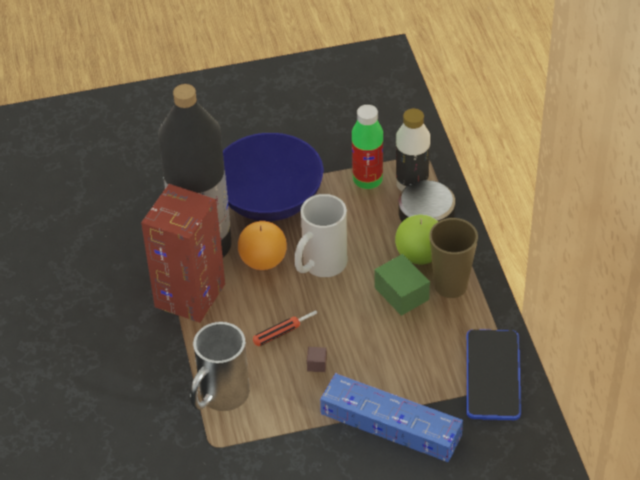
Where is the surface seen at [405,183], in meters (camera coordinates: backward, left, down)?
(-2.505, -0.131, -0.086)

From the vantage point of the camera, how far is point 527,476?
2173mm

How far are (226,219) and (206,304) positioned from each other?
0.434 ft

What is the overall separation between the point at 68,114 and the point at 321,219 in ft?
1.675

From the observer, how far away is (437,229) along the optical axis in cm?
233.5

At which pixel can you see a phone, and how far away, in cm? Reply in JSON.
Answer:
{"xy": [493, 375], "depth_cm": 227.4}

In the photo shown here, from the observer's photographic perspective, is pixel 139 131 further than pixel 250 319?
Yes

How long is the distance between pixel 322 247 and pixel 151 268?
9.77 inches

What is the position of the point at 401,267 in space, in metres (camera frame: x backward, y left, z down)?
(-2.364, -0.118, 0.040)

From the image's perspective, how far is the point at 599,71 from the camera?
265.0 centimetres

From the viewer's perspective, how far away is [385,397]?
7.280 feet

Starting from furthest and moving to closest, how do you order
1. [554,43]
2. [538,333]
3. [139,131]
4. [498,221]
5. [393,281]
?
[498,221] > [538,333] > [554,43] > [139,131] > [393,281]

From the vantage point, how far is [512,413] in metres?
2.230

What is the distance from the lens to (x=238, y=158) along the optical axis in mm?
2529

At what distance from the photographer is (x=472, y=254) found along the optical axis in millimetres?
2314

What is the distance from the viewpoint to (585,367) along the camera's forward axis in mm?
3056

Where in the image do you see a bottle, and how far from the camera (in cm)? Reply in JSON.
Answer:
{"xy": [412, 150], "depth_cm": 244.8}

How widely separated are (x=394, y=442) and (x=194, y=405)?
0.901 ft

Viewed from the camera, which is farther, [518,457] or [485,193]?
[485,193]
